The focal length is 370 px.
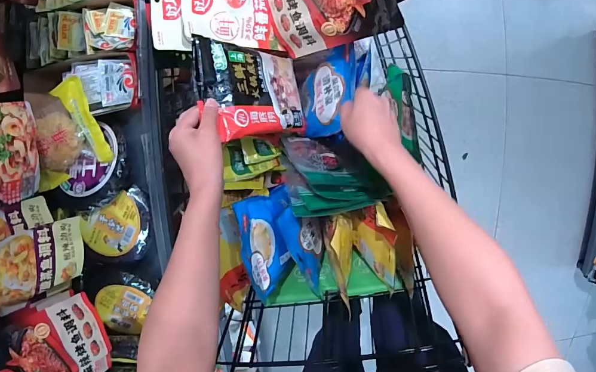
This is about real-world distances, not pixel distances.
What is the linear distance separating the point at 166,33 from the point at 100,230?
45.6cm

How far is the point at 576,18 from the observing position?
3.571 ft

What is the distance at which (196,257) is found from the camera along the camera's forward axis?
0.41 m

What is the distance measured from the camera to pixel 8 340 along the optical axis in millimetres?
404

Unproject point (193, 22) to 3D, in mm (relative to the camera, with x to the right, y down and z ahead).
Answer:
(-168, -263, 533)

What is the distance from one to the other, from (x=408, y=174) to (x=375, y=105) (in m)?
0.12

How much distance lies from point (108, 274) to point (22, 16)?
632 millimetres

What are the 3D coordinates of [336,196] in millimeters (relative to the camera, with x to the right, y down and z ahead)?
(59, 17, 563)

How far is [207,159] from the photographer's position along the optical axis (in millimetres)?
457

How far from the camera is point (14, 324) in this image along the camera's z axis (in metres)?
0.43

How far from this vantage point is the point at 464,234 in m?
0.34

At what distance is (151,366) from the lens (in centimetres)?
33.2

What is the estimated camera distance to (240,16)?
1.922 ft

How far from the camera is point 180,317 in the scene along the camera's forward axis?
0.36 m

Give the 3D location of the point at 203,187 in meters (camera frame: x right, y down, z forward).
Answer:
(-0.118, 0.002, 0.448)

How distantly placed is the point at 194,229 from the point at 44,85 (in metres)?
0.55
